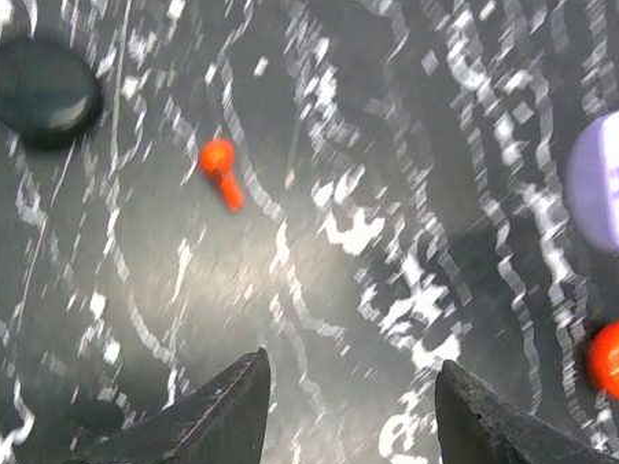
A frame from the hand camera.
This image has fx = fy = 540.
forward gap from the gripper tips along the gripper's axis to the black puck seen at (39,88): 13 cm
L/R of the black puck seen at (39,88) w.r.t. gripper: left
